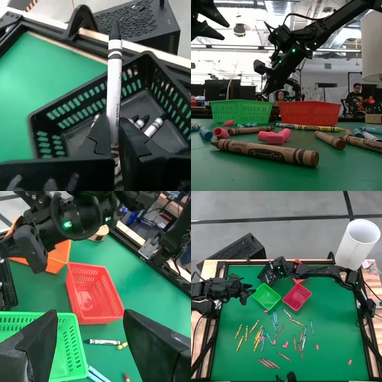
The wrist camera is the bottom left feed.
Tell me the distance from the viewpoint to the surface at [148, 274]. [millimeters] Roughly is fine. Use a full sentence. In this image, the depth of the surface at [148, 274] is roughly 694 mm.
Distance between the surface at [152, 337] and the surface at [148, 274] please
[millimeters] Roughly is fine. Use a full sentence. A straight line from the surface at [152, 337] to the surface at [148, 274] would be 647 mm long.
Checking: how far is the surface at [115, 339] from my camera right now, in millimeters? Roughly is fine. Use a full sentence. The distance from the camera to the surface at [115, 339] is 423 mm.
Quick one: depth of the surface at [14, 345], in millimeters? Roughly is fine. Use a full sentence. Looking through the camera, the surface at [14, 345] is about 59 mm away.
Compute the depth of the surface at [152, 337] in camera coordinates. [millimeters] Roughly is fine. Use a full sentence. Seen from the camera, the surface at [152, 337] lies at a depth of 76 mm.
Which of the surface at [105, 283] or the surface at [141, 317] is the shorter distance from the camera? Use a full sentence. Of the surface at [105, 283] and the surface at [141, 317], nearest the camera position is the surface at [141, 317].
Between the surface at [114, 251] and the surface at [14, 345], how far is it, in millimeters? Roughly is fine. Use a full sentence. As the crow flies, the surface at [14, 345] to the surface at [114, 251] is 650 mm.
